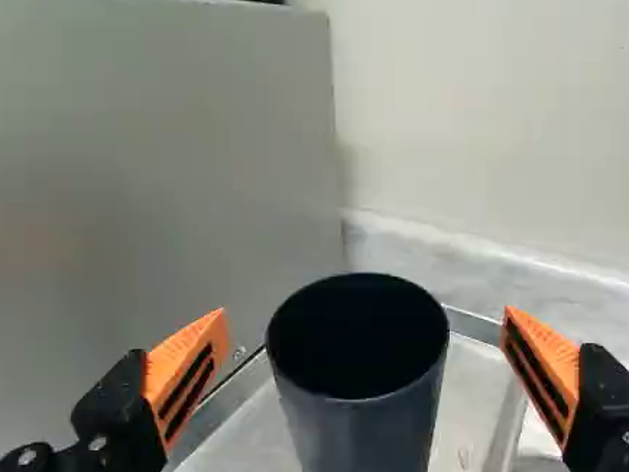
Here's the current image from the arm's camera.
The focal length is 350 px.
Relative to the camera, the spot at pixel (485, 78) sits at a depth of 32cm.
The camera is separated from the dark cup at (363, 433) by 14cm.
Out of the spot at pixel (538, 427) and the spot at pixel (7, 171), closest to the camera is the spot at pixel (7, 171).
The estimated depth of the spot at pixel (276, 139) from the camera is 31cm.
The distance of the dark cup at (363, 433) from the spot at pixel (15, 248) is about 19cm.
